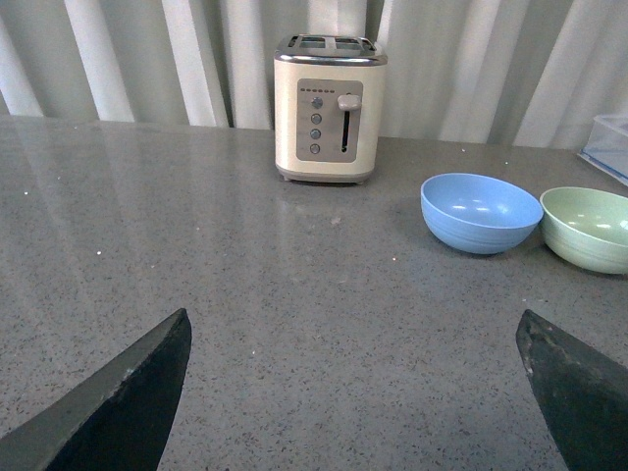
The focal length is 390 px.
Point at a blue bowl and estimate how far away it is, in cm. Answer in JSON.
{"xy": [483, 215], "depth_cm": 50.3}
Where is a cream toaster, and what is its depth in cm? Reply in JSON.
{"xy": [330, 78], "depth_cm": 49.3}
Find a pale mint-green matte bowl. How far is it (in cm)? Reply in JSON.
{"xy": [585, 220], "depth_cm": 49.3}
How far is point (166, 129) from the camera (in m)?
0.804
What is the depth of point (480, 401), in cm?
28.8
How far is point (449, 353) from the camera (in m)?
0.325
